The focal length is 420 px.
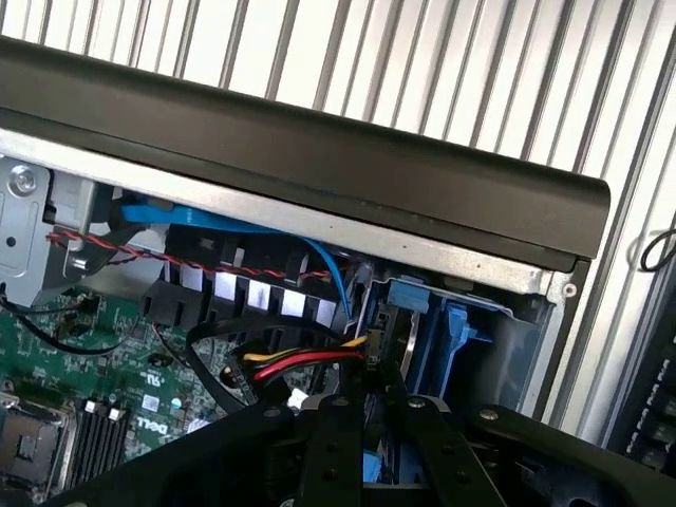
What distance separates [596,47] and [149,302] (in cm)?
36.3

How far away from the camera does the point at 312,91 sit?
13.02 inches

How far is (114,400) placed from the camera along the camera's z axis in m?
0.329

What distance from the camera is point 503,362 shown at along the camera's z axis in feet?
0.651

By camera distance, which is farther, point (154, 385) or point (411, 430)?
point (154, 385)

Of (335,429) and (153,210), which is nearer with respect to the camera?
(335,429)

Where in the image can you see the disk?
[370, 466]

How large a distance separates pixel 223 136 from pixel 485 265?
0.110m

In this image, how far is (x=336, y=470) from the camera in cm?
7.7

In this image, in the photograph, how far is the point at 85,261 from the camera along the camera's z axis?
0.600ft

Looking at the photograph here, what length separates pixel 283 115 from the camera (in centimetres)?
15.9

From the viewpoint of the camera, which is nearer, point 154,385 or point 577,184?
point 577,184

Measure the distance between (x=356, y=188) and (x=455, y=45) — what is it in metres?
0.228

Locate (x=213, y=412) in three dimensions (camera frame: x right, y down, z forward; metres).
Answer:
(-0.099, 0.124, 0.331)

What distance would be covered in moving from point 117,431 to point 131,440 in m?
0.014

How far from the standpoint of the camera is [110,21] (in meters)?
0.339

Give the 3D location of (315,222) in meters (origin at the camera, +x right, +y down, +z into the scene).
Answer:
(-0.009, -0.014, 0.159)

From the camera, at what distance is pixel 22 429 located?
346 mm
